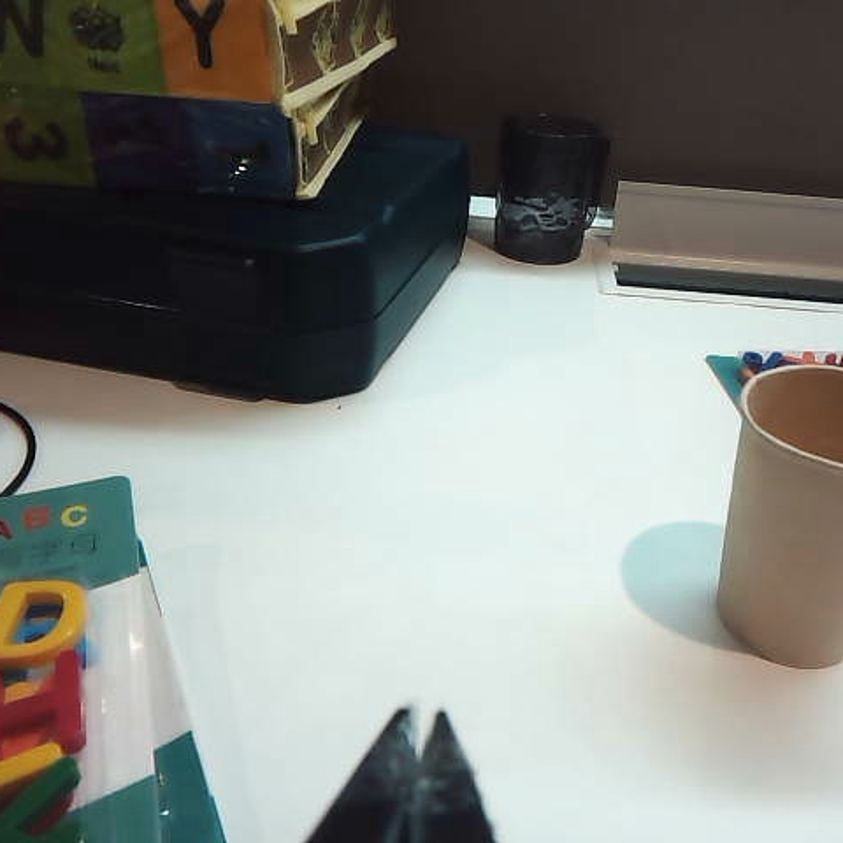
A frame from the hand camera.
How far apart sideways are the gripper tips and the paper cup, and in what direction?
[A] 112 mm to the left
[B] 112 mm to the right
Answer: [B]
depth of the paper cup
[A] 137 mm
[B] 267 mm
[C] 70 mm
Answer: [B]
